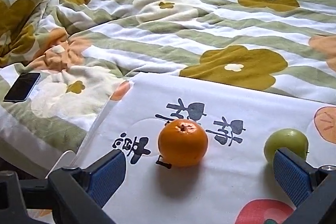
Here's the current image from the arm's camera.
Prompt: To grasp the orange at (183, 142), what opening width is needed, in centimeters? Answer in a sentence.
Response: A grasp on the orange at (183, 142) requires a jaw opening of about 6.0 centimeters.

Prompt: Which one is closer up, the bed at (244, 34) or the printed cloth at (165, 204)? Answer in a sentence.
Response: Of the printed cloth at (165, 204) and the bed at (244, 34), the one nearer the lens is the printed cloth.

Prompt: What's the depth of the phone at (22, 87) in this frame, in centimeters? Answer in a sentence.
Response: From where the picture was taken, the phone at (22, 87) is about 77.3 centimeters away.

